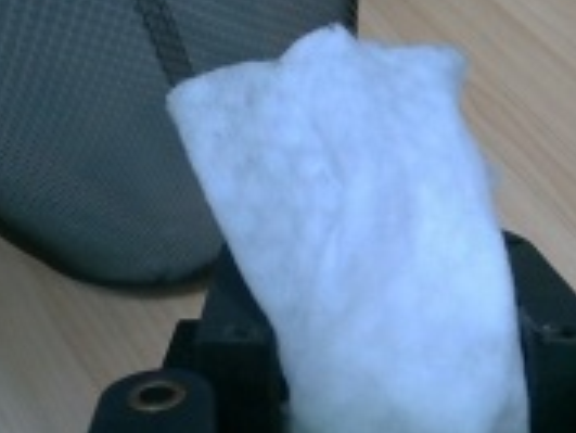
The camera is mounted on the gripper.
tissue wad position in the image: (359,291)
the spot at pixel (135,203) range from camera: 10.0 inches.
depth excess of the spot at pixel (27,402) over the spot at pixel (418,105): 9.1 inches.
